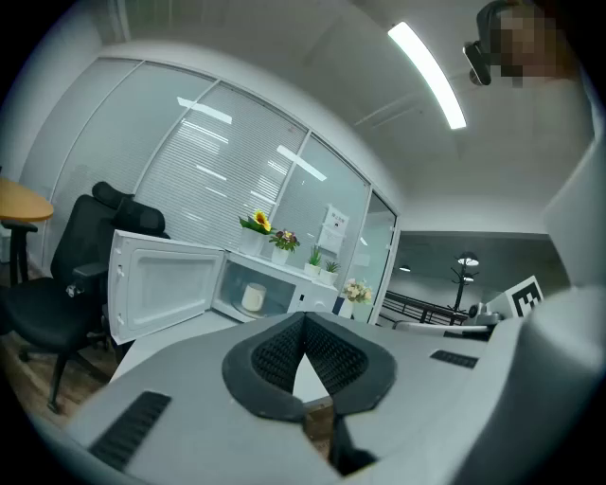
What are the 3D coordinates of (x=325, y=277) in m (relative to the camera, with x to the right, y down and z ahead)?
(0.077, 0.122, 0.489)

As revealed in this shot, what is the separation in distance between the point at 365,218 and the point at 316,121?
132.2 centimetres

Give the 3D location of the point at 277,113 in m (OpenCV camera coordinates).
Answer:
(-0.260, -1.323, 1.156)

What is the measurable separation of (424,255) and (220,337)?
3.93 metres

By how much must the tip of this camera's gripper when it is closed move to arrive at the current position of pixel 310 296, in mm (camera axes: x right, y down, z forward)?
(14, 121, 336)

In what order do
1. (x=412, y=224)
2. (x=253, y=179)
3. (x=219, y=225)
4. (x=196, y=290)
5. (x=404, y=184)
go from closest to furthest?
(x=196, y=290) → (x=219, y=225) → (x=253, y=179) → (x=412, y=224) → (x=404, y=184)

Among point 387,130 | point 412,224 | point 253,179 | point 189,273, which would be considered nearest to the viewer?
point 189,273

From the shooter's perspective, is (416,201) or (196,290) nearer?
(196,290)

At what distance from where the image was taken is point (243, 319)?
1.510 feet

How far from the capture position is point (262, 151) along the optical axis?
3.653ft

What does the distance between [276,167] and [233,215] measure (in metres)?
0.58

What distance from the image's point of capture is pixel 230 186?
100.6 centimetres

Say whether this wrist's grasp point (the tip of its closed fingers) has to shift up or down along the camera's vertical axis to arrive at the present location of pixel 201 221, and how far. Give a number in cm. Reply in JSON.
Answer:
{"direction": "up", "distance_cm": 20.8}

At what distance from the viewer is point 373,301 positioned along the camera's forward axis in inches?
78.83

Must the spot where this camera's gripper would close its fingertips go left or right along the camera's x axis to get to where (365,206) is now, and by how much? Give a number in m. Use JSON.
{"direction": "right", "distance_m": 0.801}

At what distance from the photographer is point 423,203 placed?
1.99 metres

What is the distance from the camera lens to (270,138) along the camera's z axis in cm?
113.8

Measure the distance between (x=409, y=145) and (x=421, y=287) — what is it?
284.8 centimetres

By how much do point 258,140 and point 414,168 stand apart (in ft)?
9.23

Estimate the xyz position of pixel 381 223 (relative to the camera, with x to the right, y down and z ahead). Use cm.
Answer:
(119.4, -29.5, 202.7)

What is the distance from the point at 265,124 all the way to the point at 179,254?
1.41 metres

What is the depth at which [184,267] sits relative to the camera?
0.32 metres

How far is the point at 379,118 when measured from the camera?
4.984 feet

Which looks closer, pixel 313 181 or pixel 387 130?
pixel 313 181

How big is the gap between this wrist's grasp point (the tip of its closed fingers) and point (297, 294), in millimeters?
388

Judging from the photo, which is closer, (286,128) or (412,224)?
(286,128)

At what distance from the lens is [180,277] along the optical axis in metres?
0.31
